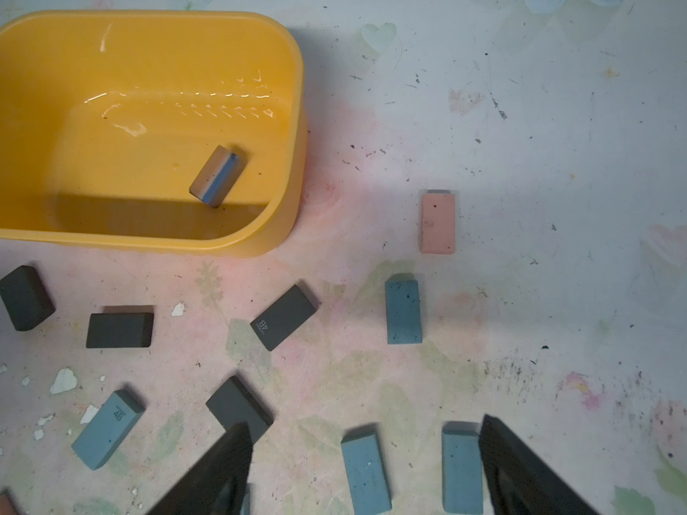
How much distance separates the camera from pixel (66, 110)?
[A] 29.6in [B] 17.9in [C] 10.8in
C

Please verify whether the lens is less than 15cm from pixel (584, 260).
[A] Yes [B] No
B

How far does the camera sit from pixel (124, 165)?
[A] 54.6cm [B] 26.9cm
B

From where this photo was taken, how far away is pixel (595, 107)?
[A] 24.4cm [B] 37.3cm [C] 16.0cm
A

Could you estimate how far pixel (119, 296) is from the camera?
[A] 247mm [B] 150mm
A

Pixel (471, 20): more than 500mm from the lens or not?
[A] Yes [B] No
B

